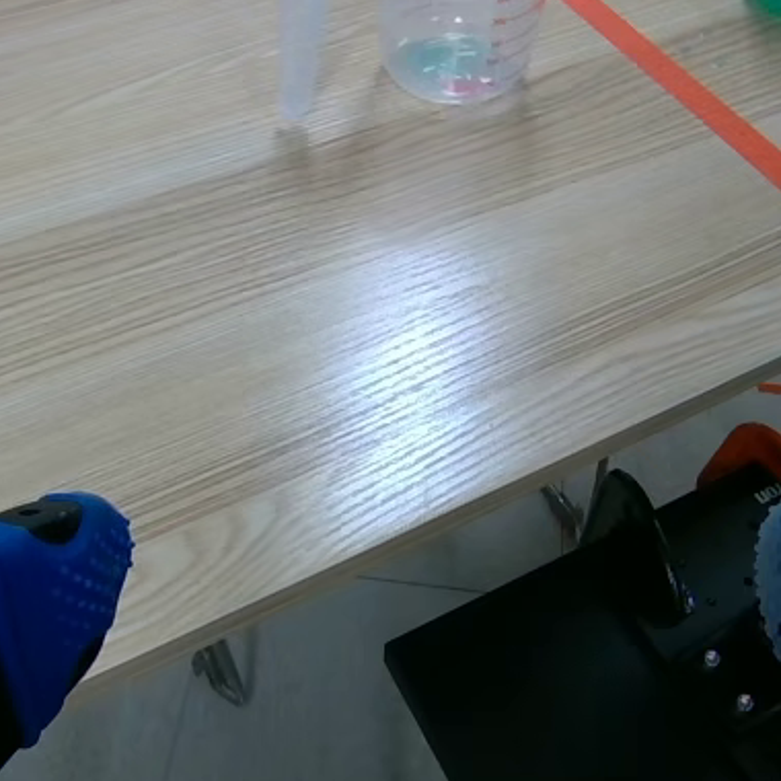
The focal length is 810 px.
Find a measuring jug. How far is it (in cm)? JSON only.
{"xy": [459, 44], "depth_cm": 37.2}
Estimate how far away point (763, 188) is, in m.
0.373
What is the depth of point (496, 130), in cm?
38.9
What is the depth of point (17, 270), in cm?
34.0
